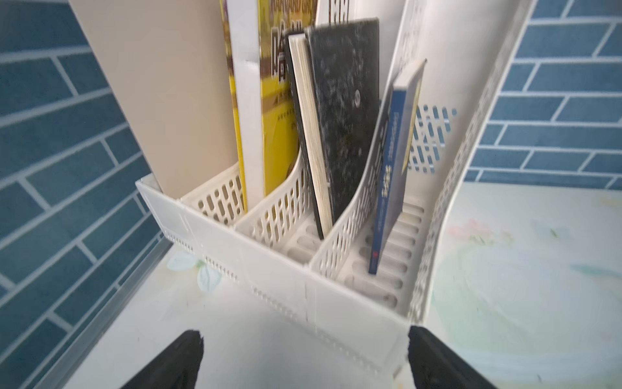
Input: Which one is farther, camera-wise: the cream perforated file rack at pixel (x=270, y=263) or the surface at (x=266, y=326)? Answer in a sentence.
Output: It would be the surface at (x=266, y=326).
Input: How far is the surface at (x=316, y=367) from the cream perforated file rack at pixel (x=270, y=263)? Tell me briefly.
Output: Looks like 9.8 cm.
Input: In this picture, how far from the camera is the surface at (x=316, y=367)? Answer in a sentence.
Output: The surface at (x=316, y=367) sits about 19.4 cm away.
